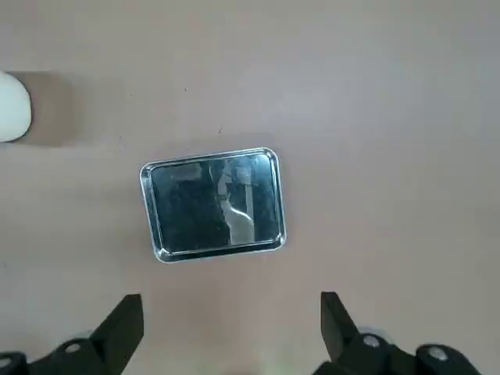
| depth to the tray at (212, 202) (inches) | 23.5 |
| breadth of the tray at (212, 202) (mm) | 266 |
